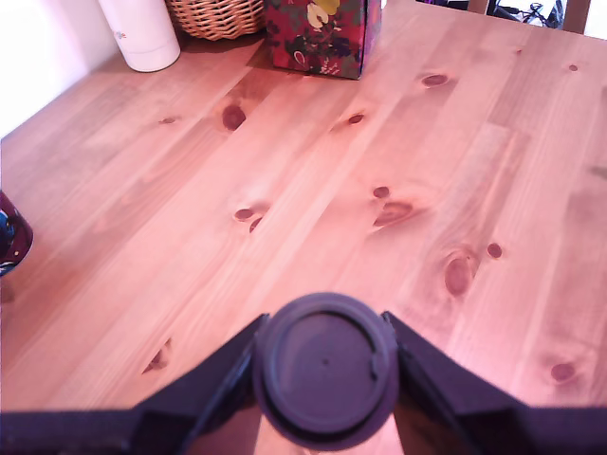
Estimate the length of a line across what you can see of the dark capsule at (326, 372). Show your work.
Physical span: about 3.2 cm
Edges: (253, 372), (395, 372)
Span in pixels = 395 - 253 = 142 px
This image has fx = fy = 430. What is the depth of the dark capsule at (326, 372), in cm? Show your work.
Depth = focal length * physical span / span in pixels = 430 * 3.2 / 142 = 9.7 cm
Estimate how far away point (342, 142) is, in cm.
43.4
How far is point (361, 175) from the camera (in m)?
0.407
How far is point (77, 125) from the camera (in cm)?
48.1
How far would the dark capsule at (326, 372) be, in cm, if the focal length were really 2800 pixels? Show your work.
Depth = focal length * physical span / span in pixels = 2800 * 3.2 / 142 = 63.1 cm
